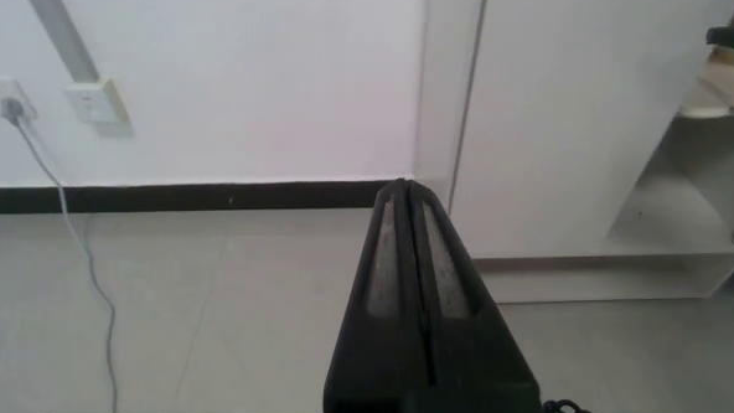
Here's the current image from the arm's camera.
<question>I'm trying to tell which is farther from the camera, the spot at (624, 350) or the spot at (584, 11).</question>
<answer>the spot at (624, 350)</answer>
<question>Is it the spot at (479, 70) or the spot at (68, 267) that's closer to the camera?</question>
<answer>The spot at (479, 70).</answer>
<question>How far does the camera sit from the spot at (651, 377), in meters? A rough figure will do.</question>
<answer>0.70 m from the camera.</answer>
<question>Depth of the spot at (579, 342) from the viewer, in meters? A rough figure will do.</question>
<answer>0.74 m or so.</answer>
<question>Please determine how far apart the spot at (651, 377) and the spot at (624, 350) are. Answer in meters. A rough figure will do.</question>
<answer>That's roughly 0.06 m.</answer>
